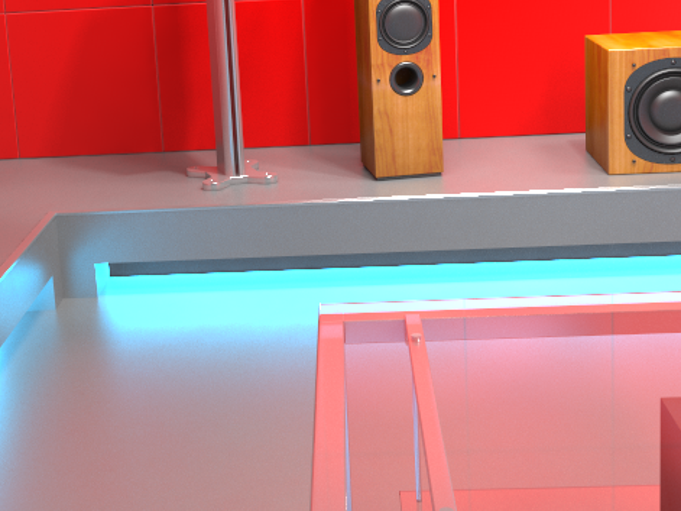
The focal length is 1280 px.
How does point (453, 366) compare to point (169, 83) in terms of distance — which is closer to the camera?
point (453, 366)

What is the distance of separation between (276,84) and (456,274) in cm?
99

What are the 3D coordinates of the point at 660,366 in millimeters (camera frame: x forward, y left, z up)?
(1148, -276, -95)

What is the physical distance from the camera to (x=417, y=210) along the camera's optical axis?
3.56 metres

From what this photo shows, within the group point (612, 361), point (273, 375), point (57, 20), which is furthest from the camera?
point (57, 20)

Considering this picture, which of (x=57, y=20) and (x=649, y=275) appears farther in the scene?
(x=57, y=20)

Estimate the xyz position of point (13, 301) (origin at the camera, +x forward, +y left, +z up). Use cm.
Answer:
(310, 80, -11)

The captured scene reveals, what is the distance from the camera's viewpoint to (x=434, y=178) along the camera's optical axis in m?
3.77

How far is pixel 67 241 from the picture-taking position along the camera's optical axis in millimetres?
3588

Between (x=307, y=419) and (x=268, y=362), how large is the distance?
35 cm

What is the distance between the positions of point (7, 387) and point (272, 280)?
957mm

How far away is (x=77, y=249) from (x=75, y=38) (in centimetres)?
95

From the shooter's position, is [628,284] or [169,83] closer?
[628,284]

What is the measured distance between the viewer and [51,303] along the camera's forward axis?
3535mm

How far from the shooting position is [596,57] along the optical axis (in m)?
3.78

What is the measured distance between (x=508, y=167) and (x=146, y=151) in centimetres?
124

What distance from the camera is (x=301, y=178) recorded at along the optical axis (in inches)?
152

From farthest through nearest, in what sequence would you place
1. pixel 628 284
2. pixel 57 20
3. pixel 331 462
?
pixel 57 20 → pixel 628 284 → pixel 331 462

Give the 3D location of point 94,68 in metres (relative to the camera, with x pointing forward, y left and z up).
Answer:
(4.24, 0.83, 0.63)

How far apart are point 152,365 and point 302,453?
25.0 inches

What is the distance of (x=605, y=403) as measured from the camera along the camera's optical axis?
1.08 m

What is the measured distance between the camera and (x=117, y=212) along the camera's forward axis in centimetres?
356

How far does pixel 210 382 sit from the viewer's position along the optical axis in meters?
2.99
